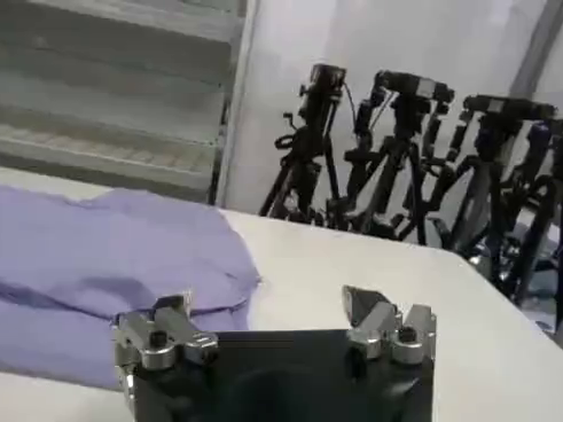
Find the distance between the spot at pixel 12,377 and the camera. Measure in m.
Answer:
about 0.235 m
Find the distance between the shirt located at 39,252 and the camera. Measure in m.
Answer:
about 0.368 m
Find the distance between the spot at pixel 445,48 and the camera. Measure in m.
Answer:
about 1.478 m
Find the distance between the spot at pixel 333,305 and the camera. Measure in m.
Answer:
about 0.407 m
